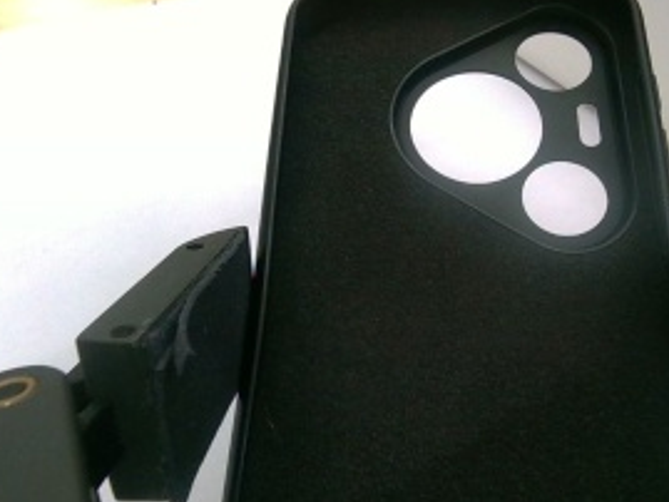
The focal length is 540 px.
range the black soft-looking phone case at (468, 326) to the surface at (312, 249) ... 0.030m
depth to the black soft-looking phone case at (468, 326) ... 0.087m
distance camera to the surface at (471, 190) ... 0.097m
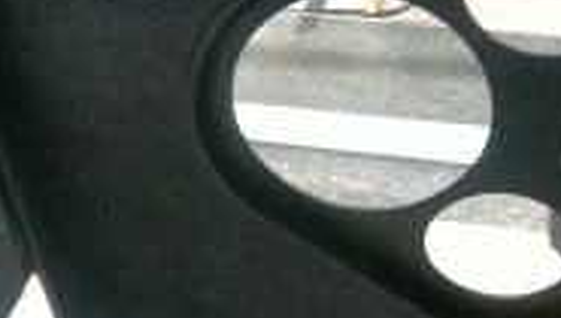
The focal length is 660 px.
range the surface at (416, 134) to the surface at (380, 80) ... 0.170m
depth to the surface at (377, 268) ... 0.075m
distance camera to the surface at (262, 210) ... 0.072m
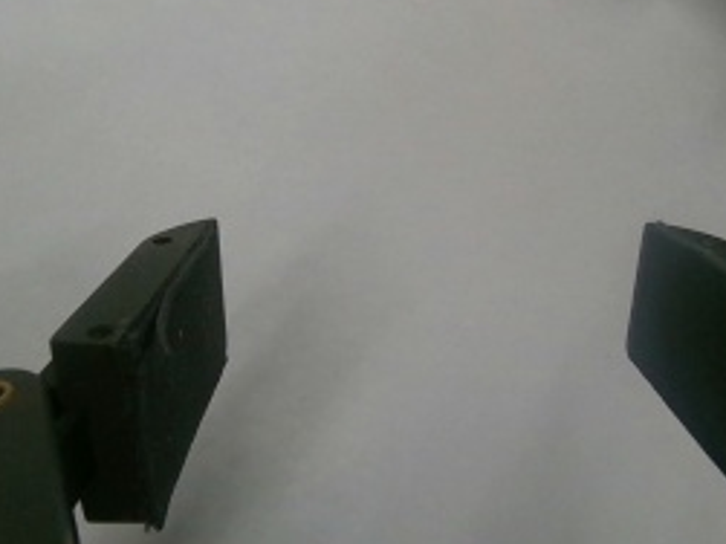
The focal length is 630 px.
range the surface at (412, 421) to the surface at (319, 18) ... 0.134m
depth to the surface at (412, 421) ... 0.155m
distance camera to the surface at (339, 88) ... 0.196m
